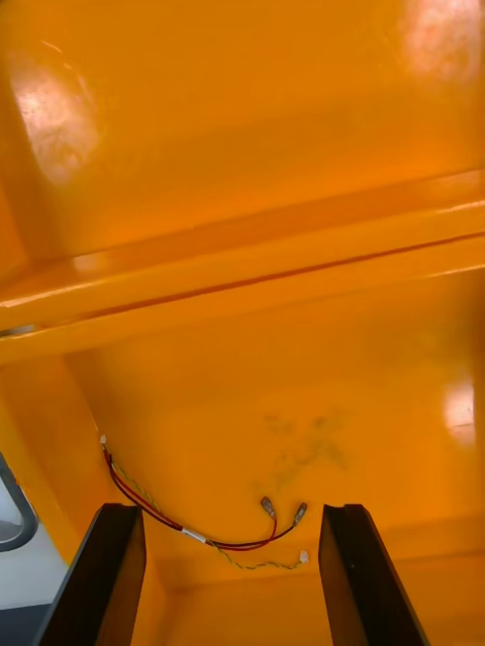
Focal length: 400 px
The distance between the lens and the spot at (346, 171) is 22 cm.
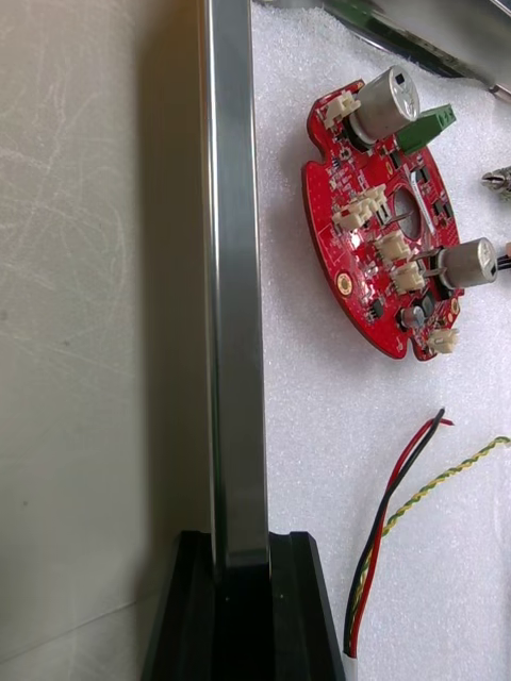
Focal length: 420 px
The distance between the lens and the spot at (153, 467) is 11 cm.
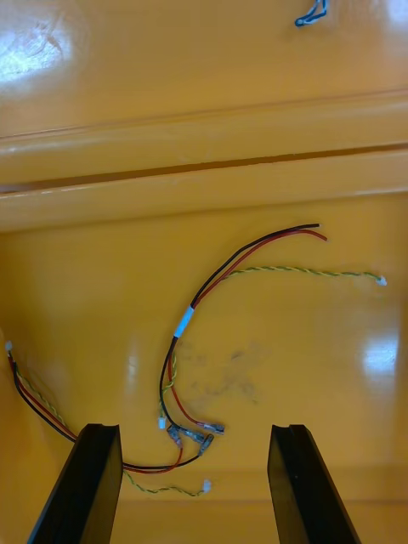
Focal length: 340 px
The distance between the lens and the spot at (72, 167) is 12 cm.
